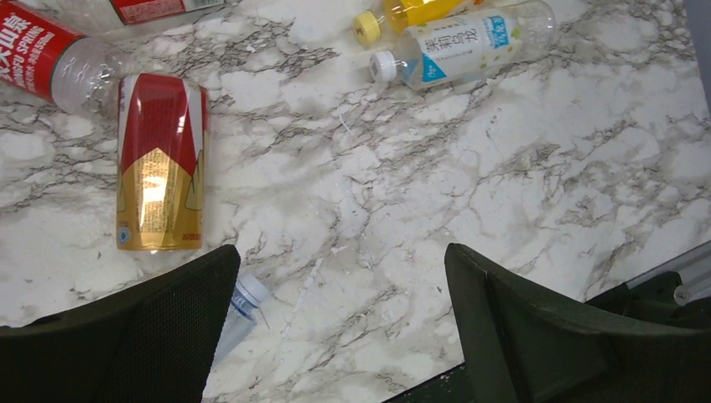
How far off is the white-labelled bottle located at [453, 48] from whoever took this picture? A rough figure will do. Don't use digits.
Three hundred sixty-one millimetres.
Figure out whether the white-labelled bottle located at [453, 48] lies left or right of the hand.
Right.
